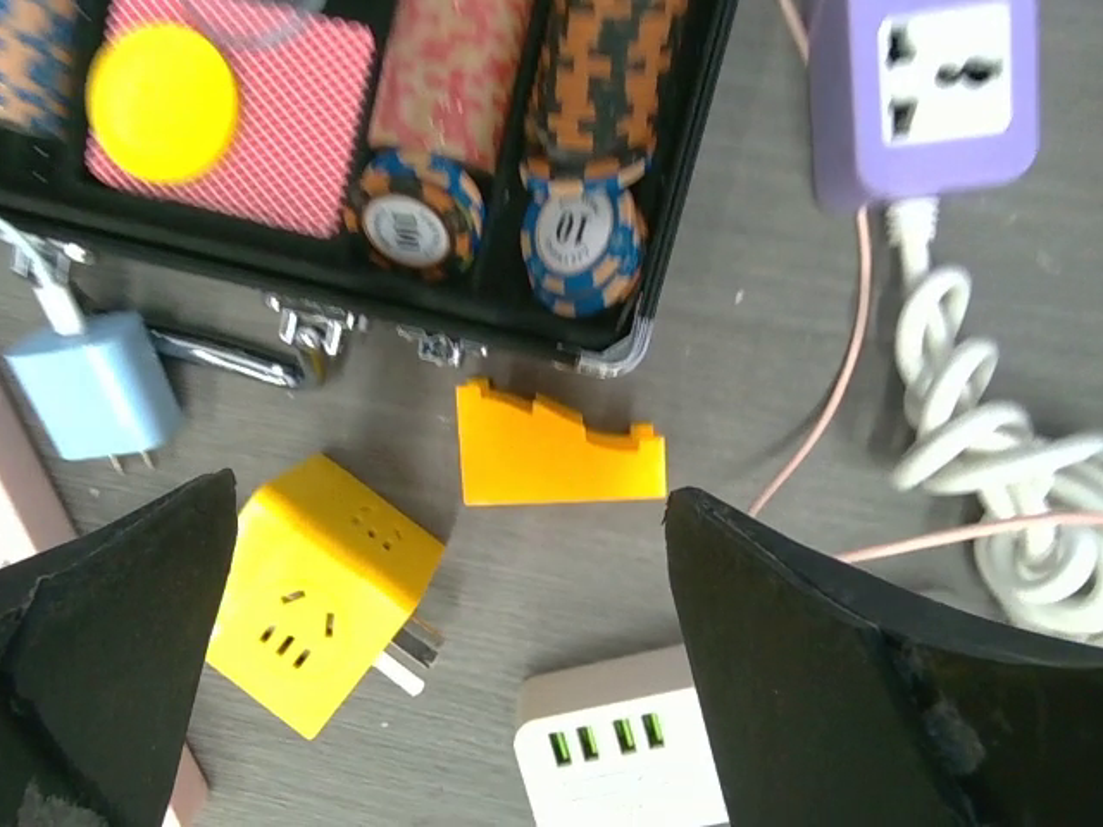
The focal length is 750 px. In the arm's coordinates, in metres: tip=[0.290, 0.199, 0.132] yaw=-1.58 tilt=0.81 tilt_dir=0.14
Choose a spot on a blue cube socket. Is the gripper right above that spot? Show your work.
Blue cube socket: at (90, 374)
Where the gripper would land: (494, 447)
Error right in the image ≈ -0.133 m
Error up in the image ≈ 0.022 m
Image right, in the arm's axes = (cos(yaw), sin(yaw)) = (cos(-1.58), sin(-1.58)) = (-0.009, -1.000)
Image up, in the arm's axes = (-sin(yaw), cos(yaw)) = (1.000, -0.009)
Move = error right × image right + error up × image up = -0.133 × (-0.009, -1.000) + 0.022 × (1.000, -0.009) = (0.023, 0.133) m
New position = tip + move = (0.290, 0.199) + (0.023, 0.133) = (0.313, 0.332) m
Distance to move = √(0.023² + 0.133²) = 0.135 m
Lined up (within 0.02 m)? 0.135 ≥ 0.02, so no
